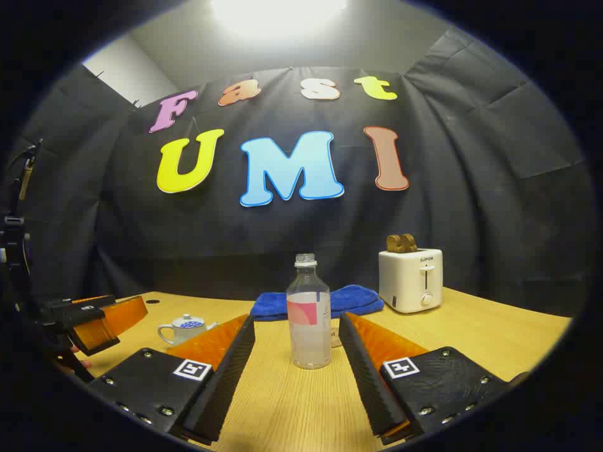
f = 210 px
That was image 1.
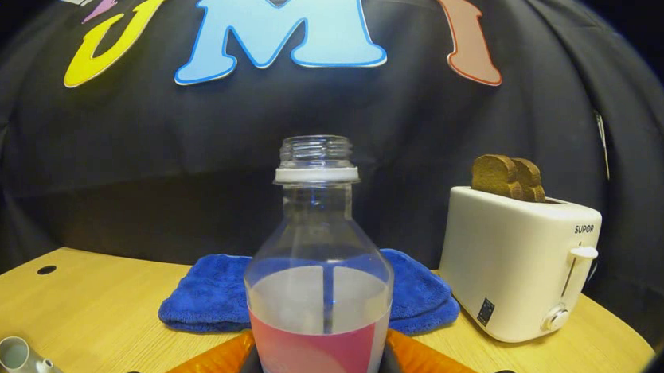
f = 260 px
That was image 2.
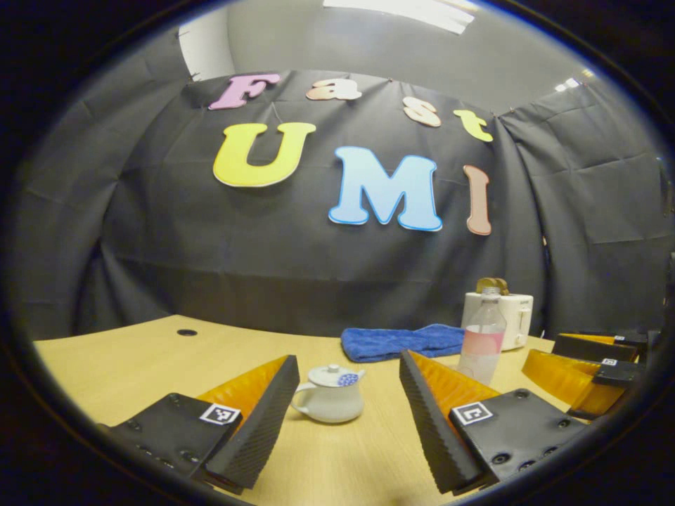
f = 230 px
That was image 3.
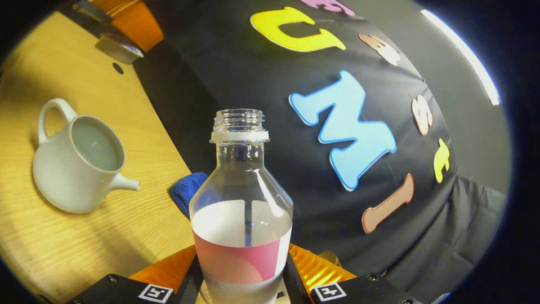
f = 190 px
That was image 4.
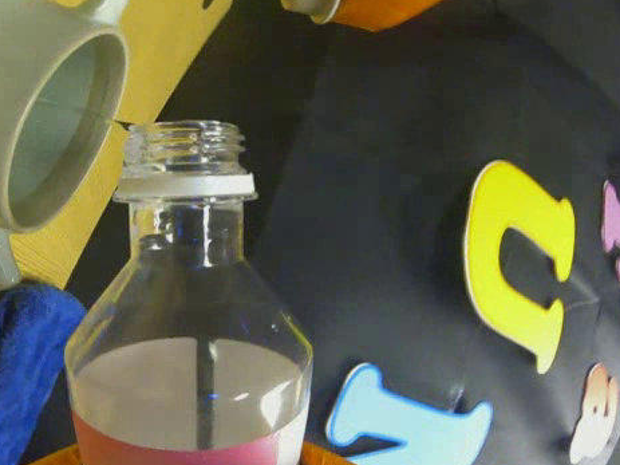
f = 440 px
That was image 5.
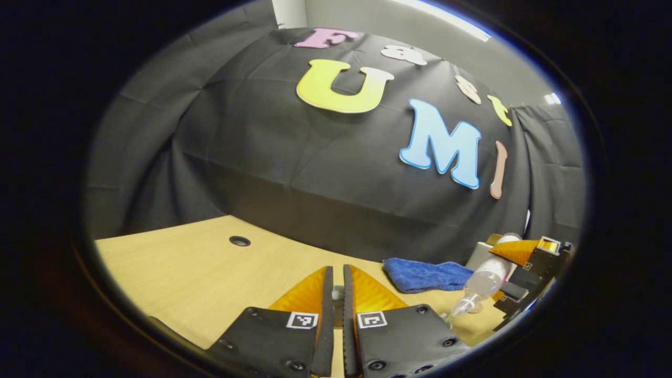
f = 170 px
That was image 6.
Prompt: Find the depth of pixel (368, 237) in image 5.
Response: Looking through the camera, pixel (368, 237) in image 5 is about 19.8 inches away.

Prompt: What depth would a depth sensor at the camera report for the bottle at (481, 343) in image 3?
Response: From where the picture was taken, the bottle at (481, 343) in image 3 is about 9.5 inches away.

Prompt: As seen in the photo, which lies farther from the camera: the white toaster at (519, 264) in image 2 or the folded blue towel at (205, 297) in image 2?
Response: Looking at the white toaster at (519, 264) in image 2 and the folded blue towel at (205, 297) in image 2, the one further back is the folded blue towel.

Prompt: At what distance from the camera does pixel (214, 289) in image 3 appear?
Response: Pixel (214, 289) in image 3 appears at a camera distance of 24.3 inches.

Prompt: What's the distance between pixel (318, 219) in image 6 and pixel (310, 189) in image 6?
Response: The distance of pixel (318, 219) in image 6 from pixel (310, 189) in image 6 is about 4.3 inches.

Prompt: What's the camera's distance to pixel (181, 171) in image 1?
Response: The distance from the camera to pixel (181, 171) in image 1 is 25.6 inches.

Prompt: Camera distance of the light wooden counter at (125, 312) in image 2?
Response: From where the picture was taken, the light wooden counter at (125, 312) in image 2 is about 7.1 inches away.

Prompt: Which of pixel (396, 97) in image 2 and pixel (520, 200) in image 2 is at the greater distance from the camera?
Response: Of the pair pixel (396, 97) in image 2 and pixel (520, 200) in image 2, the one farther out is pixel (396, 97) in image 2.

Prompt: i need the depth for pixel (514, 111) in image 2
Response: The camera is separated from pixel (514, 111) in image 2 by 14.4 inches.

